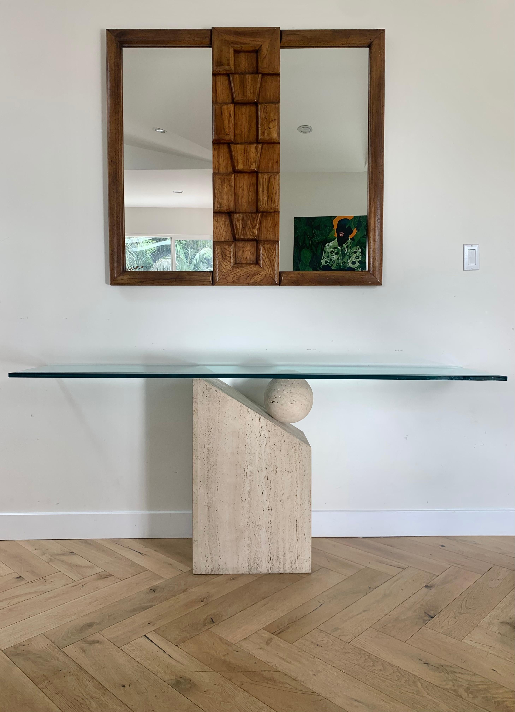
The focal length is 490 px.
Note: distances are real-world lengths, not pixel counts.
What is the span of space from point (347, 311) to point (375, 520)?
86cm

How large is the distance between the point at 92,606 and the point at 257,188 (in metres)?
1.56

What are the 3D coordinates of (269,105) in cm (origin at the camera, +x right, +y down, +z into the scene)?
(5, -96, 186)

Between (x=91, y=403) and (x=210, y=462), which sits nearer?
(x=210, y=462)

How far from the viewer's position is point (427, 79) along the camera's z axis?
1.90m

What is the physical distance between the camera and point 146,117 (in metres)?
1.88

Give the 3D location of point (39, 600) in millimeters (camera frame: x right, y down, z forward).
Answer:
(-687, 770, 1534)

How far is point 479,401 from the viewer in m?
1.99

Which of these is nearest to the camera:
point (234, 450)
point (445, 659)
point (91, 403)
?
point (445, 659)

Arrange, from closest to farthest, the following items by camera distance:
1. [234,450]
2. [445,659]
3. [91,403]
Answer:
[445,659] → [234,450] → [91,403]

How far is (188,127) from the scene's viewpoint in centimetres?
188

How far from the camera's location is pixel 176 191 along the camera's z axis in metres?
1.88

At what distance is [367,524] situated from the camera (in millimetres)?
1993

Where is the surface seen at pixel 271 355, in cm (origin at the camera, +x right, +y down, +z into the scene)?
(5, 0, 197)

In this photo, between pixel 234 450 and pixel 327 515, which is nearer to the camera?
pixel 234 450

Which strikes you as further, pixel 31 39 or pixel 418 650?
pixel 31 39

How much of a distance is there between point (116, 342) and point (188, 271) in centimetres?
41

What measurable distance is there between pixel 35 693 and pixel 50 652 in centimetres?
14

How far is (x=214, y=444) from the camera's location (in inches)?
65.9

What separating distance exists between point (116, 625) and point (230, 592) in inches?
14.5

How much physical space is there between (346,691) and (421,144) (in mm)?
1853

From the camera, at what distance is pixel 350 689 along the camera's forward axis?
116 cm

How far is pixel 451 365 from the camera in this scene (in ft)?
6.48
